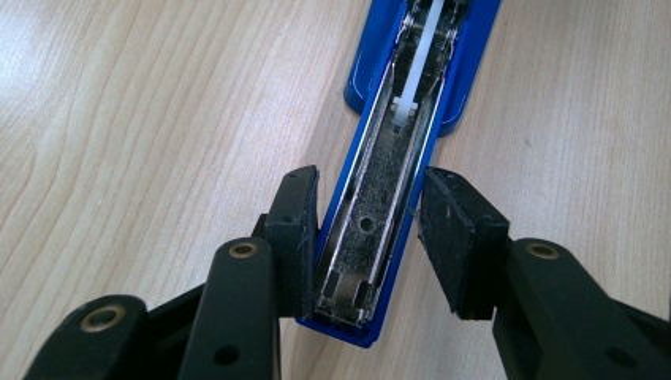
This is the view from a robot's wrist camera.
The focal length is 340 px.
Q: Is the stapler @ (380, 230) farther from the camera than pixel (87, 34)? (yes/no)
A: No
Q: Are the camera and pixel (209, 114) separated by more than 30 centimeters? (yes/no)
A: No
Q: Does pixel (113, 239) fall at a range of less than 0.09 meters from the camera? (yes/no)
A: No
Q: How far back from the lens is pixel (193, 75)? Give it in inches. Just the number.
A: 5.9
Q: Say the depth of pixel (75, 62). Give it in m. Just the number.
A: 0.151
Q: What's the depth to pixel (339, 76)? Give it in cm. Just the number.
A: 15.1
